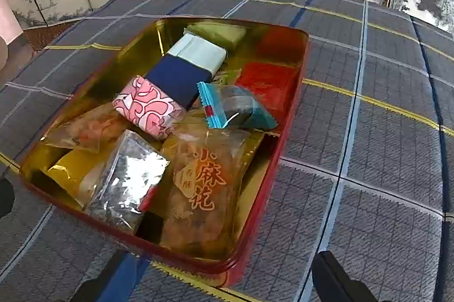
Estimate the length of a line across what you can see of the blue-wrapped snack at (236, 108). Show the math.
Actual span ~ 2.9 cm
Edges: (236, 128), (238, 86)
Apparent span = sqrt((238 - 236)**2 + (128 - 86)**2) = 42 px
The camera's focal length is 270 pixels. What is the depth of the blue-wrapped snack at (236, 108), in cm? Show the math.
Depth = focal length * actual span / apparent span = 270 * 2.9 / 42 = 18.6 cm
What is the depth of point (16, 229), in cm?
18.9
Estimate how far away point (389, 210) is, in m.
0.176
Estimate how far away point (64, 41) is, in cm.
39.7
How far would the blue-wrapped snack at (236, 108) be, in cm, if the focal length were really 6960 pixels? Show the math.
Depth = focal length * actual span / apparent span = 6960 * 2.9 / 42 = 480.6 cm
